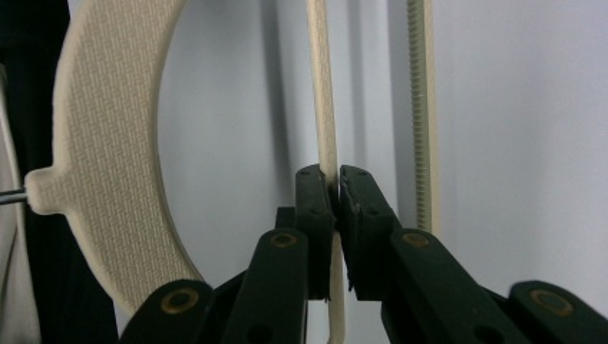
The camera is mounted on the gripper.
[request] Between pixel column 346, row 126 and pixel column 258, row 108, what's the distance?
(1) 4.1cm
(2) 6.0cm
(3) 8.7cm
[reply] 1
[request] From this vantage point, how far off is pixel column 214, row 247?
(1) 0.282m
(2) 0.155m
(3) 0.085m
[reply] 2
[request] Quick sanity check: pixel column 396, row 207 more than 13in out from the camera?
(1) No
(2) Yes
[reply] 1
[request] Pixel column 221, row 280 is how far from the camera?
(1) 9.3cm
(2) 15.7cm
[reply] 2
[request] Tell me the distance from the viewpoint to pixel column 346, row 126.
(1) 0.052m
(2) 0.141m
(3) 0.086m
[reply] 2
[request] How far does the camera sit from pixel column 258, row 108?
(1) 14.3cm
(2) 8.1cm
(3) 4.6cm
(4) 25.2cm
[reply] 1
